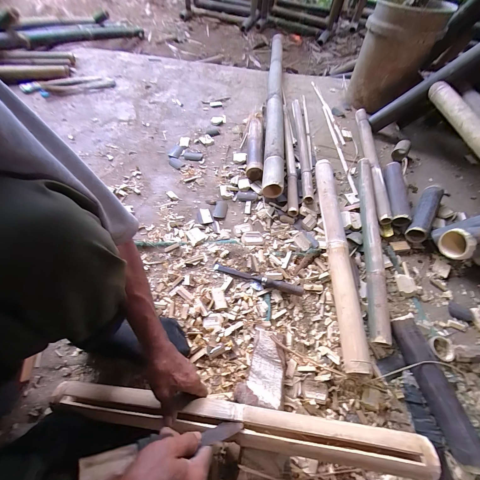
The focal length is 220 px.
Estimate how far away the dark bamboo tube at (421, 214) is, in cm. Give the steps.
Edge pixels: (437, 185), (412, 242)
Actual size ≈ 20.7 cm
Apparent size = √((437 - 412)² + (242 - 185)²) = 62 px
Distance from the camera = focal length × actual size / apparent size = 220 × 20.7 / 62 = 73.5 cm
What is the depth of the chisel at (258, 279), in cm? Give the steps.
Edge pixels: (214, 268), (303, 292)
Actual size ≈ 25.1 cm
Apparent size = √((303 - 214)² + (292 - 268)²) = 92 px
Distance from the camera = focal length × actual size / apparent size = 220 × 25.1 / 92 = 60.0 cm
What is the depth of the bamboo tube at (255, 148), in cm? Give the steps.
Edge pixels: (255, 115), (254, 181)
Actual size ≈ 26.1 cm
Apparent size = √((255 - 254)² + (181 - 115)²) = 66 px
Distance from the camera = focal length × actual size / apparent size = 220 × 26.1 / 66 = 87.0 cm
